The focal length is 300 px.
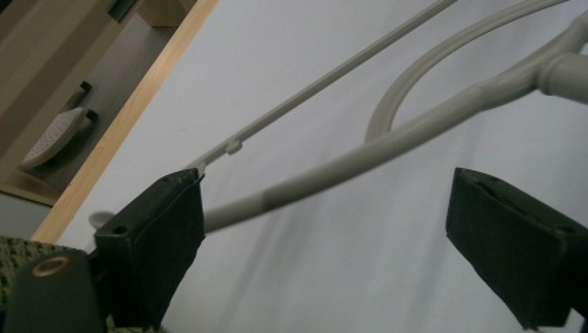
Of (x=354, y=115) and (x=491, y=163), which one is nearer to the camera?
(x=491, y=163)

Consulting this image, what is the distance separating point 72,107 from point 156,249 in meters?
2.18

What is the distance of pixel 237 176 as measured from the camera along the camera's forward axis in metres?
0.29

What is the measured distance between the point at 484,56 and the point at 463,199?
214 millimetres

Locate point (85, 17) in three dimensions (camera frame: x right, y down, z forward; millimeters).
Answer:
(-853, -606, 1215)

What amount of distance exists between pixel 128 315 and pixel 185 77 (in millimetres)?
387

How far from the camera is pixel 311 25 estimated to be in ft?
1.14

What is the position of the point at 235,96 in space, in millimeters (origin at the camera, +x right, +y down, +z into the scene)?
(-69, -81, 347)

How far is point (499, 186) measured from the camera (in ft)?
0.26

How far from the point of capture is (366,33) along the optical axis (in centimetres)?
30.7

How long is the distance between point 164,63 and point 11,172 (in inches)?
41.54

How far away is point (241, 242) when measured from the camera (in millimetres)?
258

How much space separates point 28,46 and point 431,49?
1.40 metres

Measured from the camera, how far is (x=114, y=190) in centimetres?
35.9

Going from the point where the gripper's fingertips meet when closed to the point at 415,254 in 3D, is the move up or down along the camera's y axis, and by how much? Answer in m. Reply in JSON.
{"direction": "down", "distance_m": 0.052}

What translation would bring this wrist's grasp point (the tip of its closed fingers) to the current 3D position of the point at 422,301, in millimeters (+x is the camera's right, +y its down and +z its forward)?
(70, 77, 74)

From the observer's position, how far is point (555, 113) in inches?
8.00

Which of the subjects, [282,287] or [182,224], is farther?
[282,287]

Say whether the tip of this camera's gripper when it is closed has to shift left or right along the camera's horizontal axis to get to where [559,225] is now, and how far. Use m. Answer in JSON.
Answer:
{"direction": "right", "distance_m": 0.045}

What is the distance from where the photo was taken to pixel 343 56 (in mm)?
306

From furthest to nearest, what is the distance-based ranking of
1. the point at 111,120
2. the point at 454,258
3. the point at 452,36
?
the point at 111,120 → the point at 452,36 → the point at 454,258

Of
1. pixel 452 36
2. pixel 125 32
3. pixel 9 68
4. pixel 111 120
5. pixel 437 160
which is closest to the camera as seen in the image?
pixel 437 160

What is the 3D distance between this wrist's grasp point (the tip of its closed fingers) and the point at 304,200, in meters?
0.14

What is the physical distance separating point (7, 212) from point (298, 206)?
136.1cm

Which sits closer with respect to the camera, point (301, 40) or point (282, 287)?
point (282, 287)

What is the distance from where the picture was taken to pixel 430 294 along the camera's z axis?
7.37 inches

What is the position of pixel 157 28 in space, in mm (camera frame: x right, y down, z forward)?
(-857, -861, 1866)
